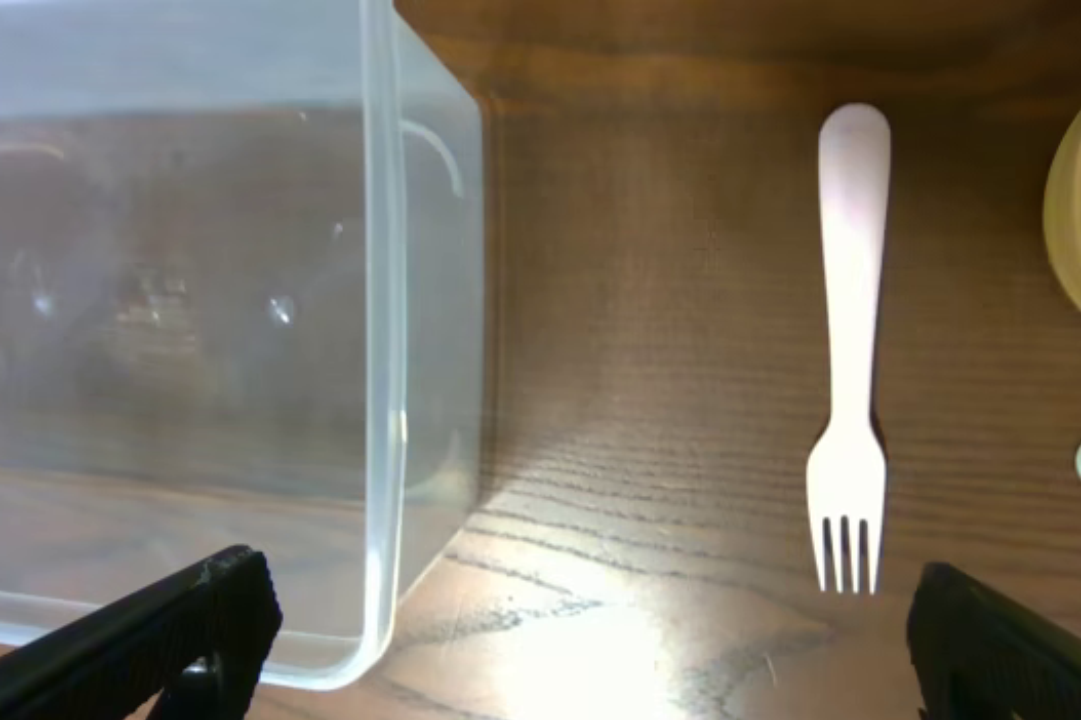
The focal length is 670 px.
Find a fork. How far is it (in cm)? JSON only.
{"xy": [846, 460], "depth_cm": 22.6}
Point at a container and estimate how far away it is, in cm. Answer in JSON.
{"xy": [208, 173], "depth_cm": 27.1}
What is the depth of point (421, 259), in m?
0.251
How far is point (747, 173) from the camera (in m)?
0.229
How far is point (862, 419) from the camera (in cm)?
22.3
